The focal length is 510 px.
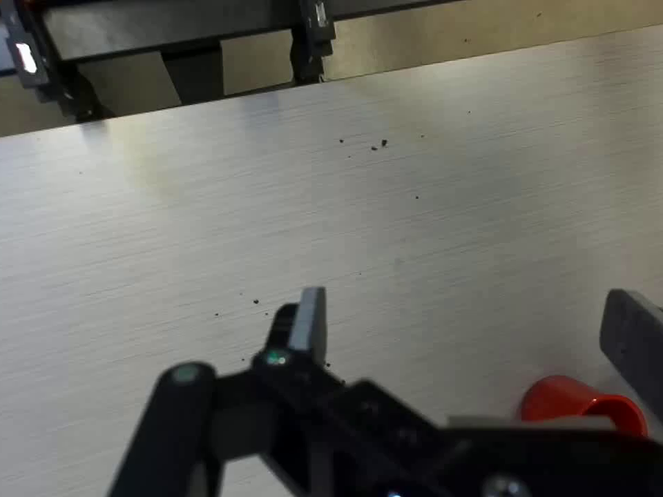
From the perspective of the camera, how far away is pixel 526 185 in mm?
502

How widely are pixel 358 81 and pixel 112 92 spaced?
0.861 m

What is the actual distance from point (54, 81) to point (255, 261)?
202mm

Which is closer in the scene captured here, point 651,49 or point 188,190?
point 188,190

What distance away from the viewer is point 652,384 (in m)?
0.129

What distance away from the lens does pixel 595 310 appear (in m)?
0.525

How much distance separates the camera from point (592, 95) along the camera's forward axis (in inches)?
20.00

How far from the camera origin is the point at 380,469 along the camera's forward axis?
0.084m

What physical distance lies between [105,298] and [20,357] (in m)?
0.079

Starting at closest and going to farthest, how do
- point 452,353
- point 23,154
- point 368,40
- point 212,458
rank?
point 212,458
point 23,154
point 452,353
point 368,40

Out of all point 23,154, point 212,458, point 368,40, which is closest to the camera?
point 212,458

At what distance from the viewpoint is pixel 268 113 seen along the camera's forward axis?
17.89 inches

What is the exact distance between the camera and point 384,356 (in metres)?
0.488

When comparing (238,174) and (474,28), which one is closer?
(238,174)

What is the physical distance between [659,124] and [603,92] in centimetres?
7.7

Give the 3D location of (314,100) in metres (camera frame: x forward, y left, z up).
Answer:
(0.461, 0.015, 0.134)

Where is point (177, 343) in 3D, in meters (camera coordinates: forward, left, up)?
(0.454, 0.134, -0.083)

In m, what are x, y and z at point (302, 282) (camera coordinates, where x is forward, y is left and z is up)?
(0.470, 0.027, -0.032)

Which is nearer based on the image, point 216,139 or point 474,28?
point 216,139

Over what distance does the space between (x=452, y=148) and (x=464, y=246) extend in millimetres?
97

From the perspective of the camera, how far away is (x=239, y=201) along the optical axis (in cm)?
45.5

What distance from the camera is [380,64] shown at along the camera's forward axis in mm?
1278
